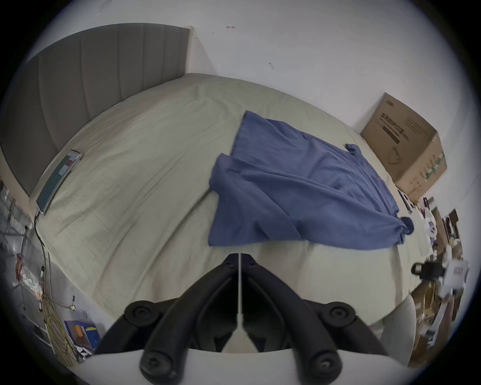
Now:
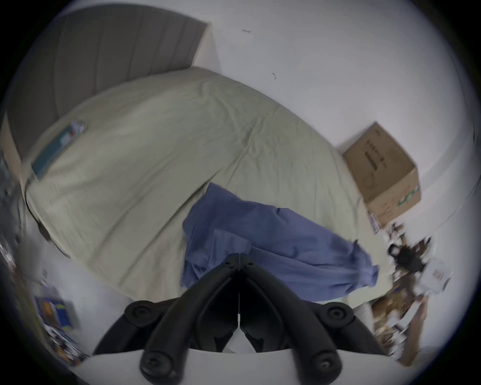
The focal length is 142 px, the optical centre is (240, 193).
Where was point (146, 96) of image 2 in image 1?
[139, 111]
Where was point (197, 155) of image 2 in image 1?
[196, 161]
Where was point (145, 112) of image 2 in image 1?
[138, 127]
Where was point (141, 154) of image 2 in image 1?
[134, 171]
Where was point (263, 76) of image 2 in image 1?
[261, 68]
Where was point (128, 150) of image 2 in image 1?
[122, 169]
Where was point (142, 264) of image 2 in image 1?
[142, 295]
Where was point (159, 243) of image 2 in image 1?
[158, 270]
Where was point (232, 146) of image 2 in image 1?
[237, 143]
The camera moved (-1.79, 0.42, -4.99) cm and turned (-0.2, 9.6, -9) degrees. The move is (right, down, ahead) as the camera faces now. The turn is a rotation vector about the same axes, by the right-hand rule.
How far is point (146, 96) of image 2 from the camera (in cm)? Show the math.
Same point in image 1: (139, 111)
Lens distortion: too large to triangulate
Depth ~ 30.6 cm
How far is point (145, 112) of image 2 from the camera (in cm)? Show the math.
Same point in image 1: (138, 127)
Lens distortion: too large to triangulate
Depth ~ 26.8 cm
